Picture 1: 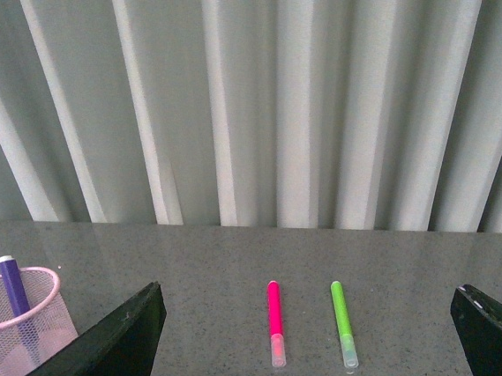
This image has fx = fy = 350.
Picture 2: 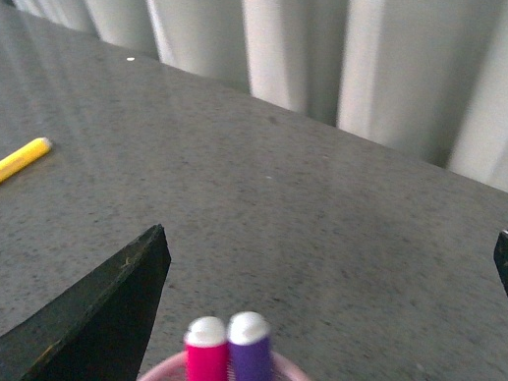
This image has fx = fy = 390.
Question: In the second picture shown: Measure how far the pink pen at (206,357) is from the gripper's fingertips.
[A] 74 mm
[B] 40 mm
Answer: A

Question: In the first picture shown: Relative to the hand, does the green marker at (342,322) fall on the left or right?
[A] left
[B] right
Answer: B

